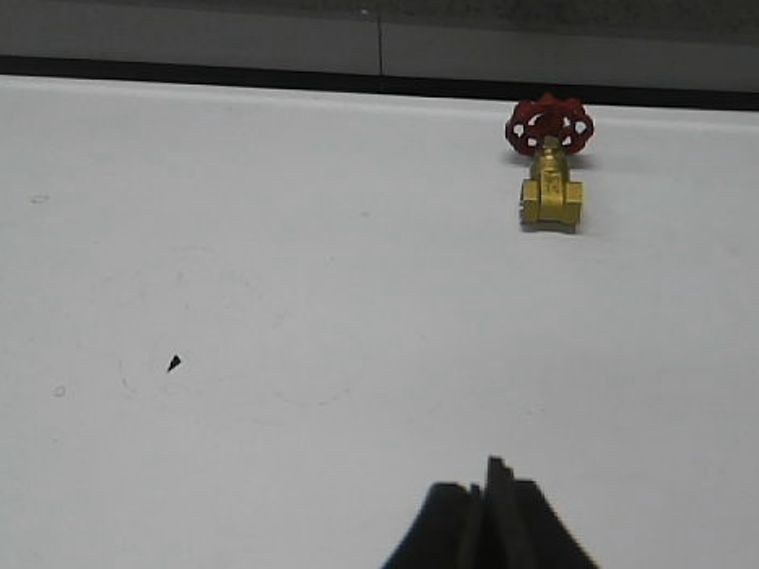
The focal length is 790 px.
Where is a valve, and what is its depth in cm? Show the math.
Pixel: (550, 127)
Opposite edges: (545, 221), (550, 94)
Apparent size = √((550 - 545)² + (221 - 94)²) = 127 px
Physical size ≈ 7.7 cm
Depth = focal length × physical size / apparent size = 790 × 7.7 / 127 = 47.9 cm
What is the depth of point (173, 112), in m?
0.509
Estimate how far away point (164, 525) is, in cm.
33.5
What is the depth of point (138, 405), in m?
0.371
